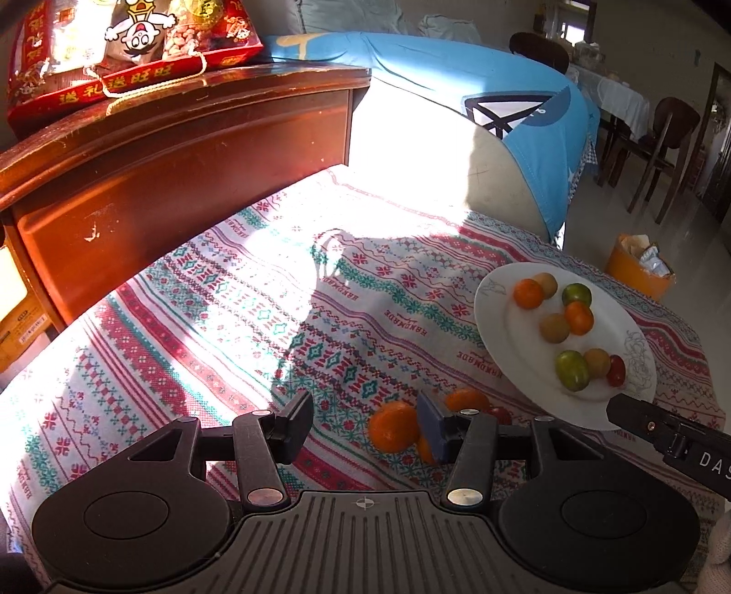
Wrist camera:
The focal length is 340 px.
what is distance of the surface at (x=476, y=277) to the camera 0.334 m
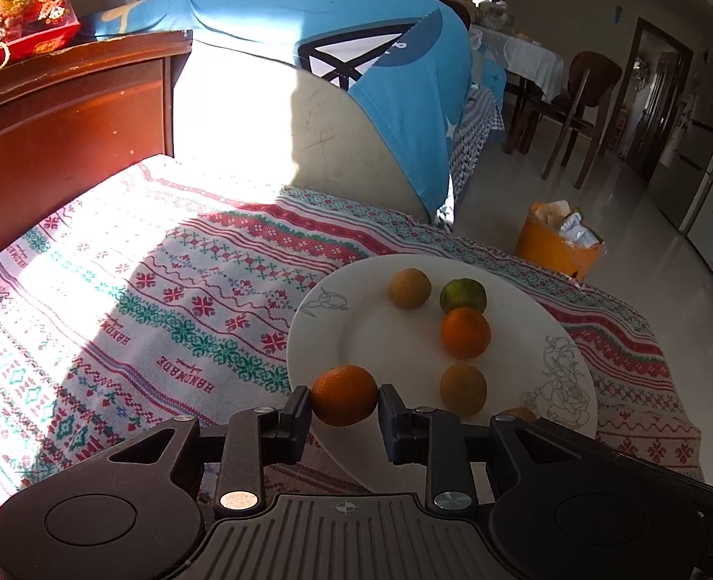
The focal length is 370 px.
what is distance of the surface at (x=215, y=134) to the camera 0.371 m
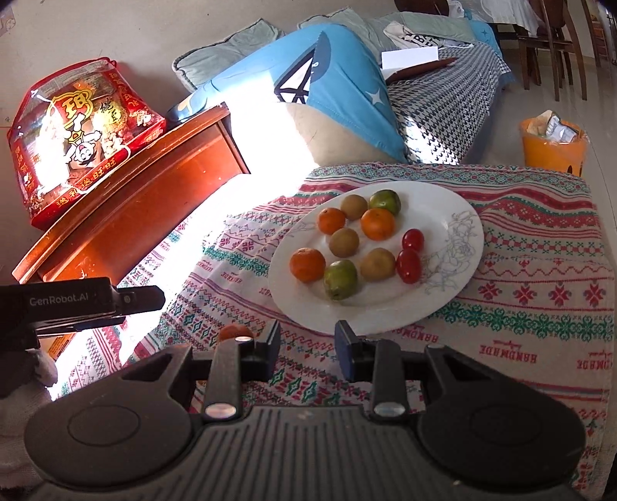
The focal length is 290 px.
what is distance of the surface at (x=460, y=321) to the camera 0.176 m
